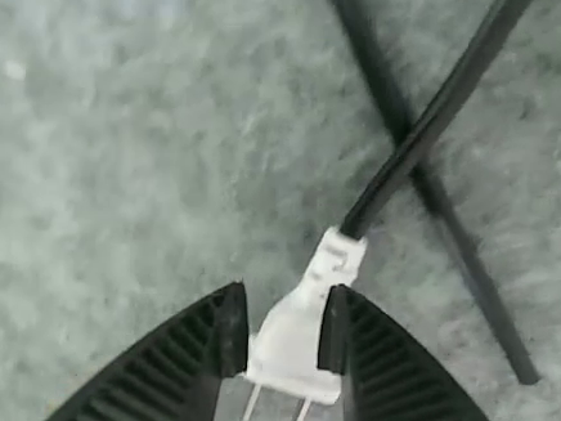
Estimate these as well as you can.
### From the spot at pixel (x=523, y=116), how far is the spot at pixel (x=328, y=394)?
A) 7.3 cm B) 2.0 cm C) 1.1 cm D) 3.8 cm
A) 7.3 cm

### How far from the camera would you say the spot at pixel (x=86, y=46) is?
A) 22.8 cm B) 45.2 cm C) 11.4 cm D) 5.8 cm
C) 11.4 cm

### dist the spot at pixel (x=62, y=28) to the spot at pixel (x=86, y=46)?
0.5 cm

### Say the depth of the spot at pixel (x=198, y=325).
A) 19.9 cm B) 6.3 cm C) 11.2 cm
C) 11.2 cm

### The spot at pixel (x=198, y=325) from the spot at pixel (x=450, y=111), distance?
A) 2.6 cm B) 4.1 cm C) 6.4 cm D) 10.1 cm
C) 6.4 cm

